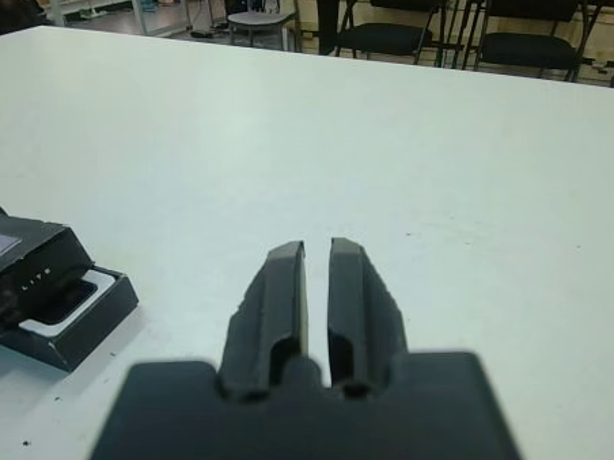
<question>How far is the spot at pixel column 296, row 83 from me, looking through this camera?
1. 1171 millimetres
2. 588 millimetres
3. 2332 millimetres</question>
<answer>2</answer>
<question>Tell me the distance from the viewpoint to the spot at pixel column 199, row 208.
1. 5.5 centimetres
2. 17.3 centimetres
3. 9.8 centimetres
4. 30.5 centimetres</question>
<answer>4</answer>
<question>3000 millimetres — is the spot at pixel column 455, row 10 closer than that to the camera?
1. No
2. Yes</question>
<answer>2</answer>
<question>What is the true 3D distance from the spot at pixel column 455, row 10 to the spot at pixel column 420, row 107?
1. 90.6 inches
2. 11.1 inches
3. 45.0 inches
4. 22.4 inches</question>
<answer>1</answer>
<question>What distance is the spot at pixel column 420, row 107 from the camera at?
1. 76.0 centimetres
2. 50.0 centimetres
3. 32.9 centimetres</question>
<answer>2</answer>
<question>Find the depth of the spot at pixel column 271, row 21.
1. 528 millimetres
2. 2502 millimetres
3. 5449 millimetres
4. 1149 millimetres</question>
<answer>2</answer>
